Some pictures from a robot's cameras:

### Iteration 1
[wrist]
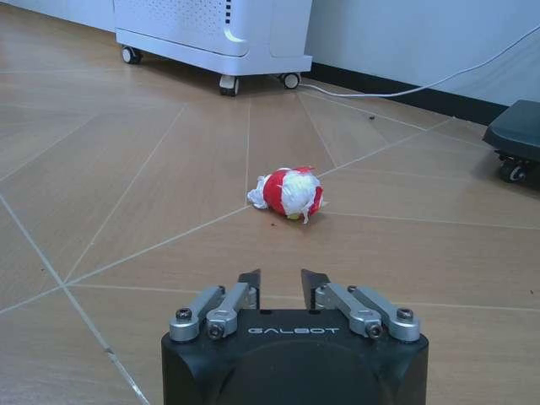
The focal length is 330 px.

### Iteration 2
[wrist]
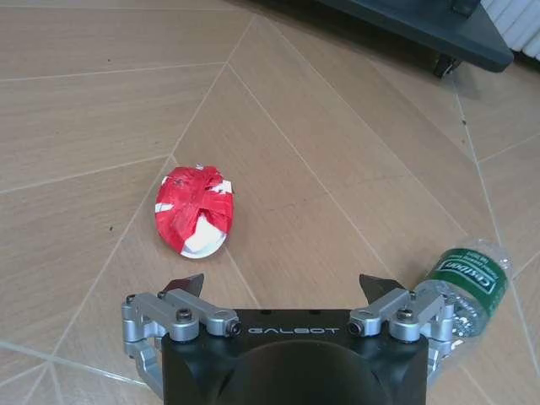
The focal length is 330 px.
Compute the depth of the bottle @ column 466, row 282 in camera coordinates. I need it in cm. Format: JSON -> {"result_cm": 27.9}
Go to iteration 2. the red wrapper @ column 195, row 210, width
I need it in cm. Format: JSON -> {"result_cm": 6.3}
